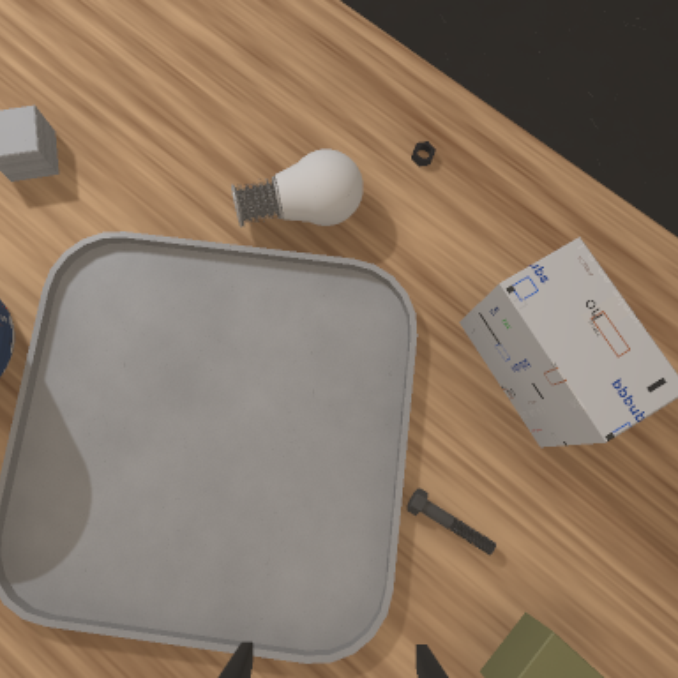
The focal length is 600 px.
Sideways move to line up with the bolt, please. right by 2.5 inches
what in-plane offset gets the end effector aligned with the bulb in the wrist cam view left by 0.6 inches and up by 5.4 inches
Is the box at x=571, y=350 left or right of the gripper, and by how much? right by 4.2 inches
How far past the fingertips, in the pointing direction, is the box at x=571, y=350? ~5.8 inches
